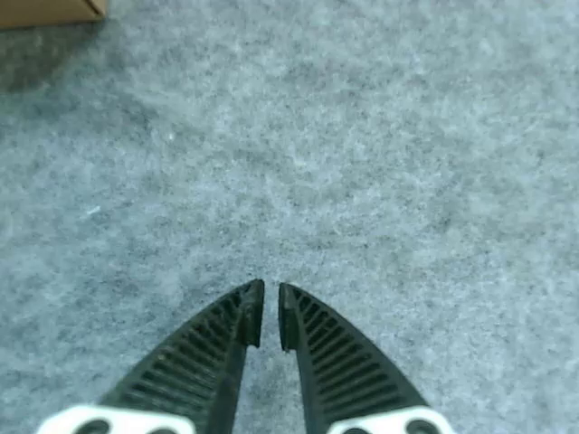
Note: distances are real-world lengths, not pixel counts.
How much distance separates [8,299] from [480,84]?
0.578ft

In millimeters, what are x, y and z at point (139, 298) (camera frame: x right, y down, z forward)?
(-53, 27, 135)

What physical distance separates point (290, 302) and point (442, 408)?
0.205 ft

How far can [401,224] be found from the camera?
137 mm

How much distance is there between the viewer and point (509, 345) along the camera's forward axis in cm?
13.2

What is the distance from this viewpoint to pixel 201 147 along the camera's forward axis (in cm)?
14.2

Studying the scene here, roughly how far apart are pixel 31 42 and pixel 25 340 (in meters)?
0.10

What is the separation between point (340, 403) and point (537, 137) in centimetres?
11.4

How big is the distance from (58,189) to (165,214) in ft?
0.13

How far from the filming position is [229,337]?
9.9 centimetres

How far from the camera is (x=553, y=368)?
0.428 feet

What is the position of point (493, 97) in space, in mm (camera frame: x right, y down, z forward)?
(67, -42, 142)

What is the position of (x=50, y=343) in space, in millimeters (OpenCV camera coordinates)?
(-81, 41, 133)

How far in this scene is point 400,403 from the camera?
0.263 ft

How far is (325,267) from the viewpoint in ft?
0.45

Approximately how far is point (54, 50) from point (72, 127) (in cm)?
3.1

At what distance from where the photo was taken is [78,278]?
0.447 feet

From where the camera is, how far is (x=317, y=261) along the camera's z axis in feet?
0.45
